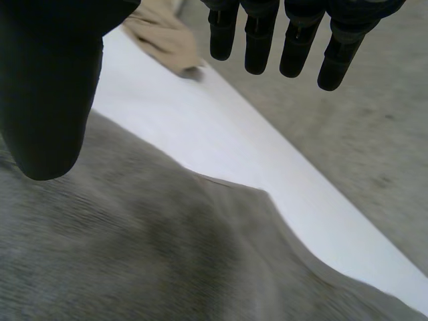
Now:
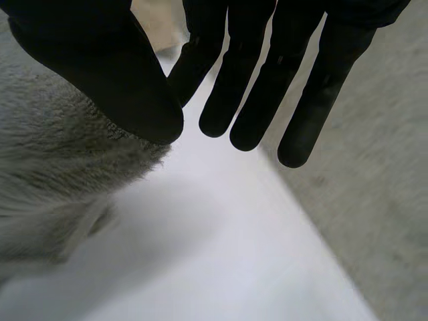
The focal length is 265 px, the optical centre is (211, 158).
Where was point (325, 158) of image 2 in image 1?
[384, 155]
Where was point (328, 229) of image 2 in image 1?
[408, 239]
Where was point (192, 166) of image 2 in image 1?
[232, 176]
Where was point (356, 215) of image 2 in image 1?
out of view
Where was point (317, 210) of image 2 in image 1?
[388, 217]
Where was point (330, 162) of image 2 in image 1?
[390, 157]
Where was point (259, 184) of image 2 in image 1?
[310, 193]
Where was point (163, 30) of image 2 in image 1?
[186, 51]
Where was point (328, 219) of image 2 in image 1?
[404, 227]
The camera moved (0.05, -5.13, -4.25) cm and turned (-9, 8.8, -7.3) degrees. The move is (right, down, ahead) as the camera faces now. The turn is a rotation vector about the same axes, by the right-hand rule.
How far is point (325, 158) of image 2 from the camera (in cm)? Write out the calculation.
In image 1: (384, 155)
Lens distortion: small
Corrected for the turn = (384, 155) rotated by (9, -8.8, 7.3) degrees = (334, 133)
Parallax in y = 133 - 158 = -25 px
Pixels from centre = 133 - 158 = -25 px
Depth = (focal length * move down - pixels from centre * move ahead) / parallax = (265 * (-5.13) - (-25) * (-4.25)) / (-25) = (-1359.45 - 106.25) / (-25) = -1465.7 / (-25) = 58.6 cm
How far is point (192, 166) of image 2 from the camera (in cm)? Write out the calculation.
In image 1: (232, 176)
Lens distortion: small
Corrected for the turn = (232, 176) rotated by (9, -8.8, 7.3) degrees = (191, 134)
Parallax in y = 134 - 166 = -32 px
Pixels from centre = 134 - 158 = -24 px
Depth = (focal length * move down - pixels from centre * move ahead) / parallax = (265 * (-5.13) - (-24) * (-4.25)) / (-32) = (-1359.45 - 102) / (-32) = -1461.45 / (-32) = 45.7 cm
